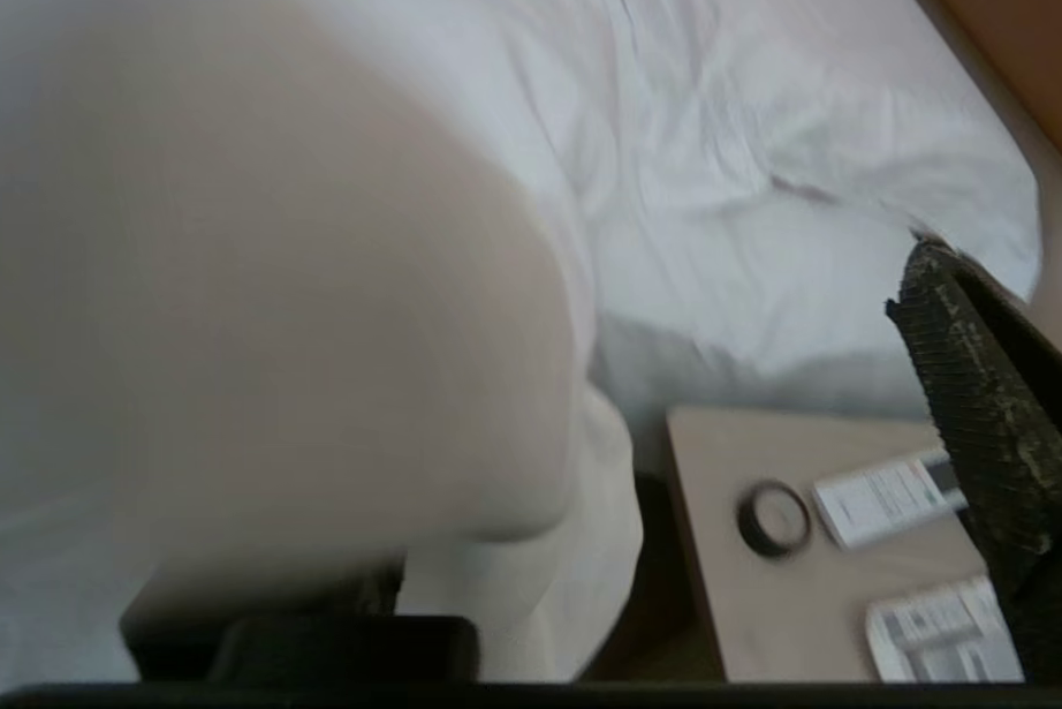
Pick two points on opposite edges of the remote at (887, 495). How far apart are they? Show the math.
Real size ≈ 5.6 cm
Edge pixels: (878, 465), (900, 532)
Apparent size = √((900 − 878)² + (532 − 465)²) = 71 px
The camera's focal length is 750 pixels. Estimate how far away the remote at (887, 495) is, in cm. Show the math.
Distance from the camera = focal length × real size / apparent size = 750 × 5.6 / 71 = 59.2 cm
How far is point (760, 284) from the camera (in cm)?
63.9
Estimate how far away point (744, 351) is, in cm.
62.8
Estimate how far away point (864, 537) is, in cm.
57.8
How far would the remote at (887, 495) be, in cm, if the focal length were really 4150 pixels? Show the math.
Distance from the camera = focal length × real size / apparent size = 4150 × 5.6 / 71 = 327.3 cm
